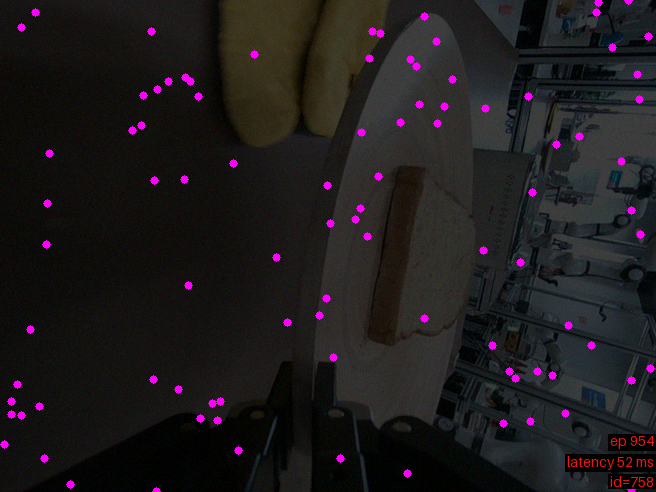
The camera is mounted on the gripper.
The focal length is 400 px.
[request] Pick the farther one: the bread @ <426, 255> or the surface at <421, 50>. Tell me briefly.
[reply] The bread @ <426, 255>, it's more distant.
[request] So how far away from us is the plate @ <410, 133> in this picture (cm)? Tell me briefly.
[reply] The plate @ <410, 133> sits about 23.6 cm away.
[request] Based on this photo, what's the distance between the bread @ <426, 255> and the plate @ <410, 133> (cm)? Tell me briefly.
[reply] I get 7.7 cm.
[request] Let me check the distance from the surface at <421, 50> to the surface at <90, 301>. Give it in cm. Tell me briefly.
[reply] Looks like 25.1 cm.
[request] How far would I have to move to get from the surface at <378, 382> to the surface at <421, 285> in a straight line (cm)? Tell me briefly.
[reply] About 6.9 cm.
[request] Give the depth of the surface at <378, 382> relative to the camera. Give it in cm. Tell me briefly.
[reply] Around 25.7 cm.
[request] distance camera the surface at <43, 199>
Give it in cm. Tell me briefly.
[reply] About 22.0 cm from the camera.
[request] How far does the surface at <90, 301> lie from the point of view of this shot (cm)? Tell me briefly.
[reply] The depth is 25.6 cm.
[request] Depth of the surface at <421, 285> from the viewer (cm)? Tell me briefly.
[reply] 25.8 cm, roughly.
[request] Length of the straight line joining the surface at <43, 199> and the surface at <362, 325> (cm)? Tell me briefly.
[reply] My estimate is 19.3 cm.
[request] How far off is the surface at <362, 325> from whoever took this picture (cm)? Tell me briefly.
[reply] It's roughly 23.1 cm from the lens.
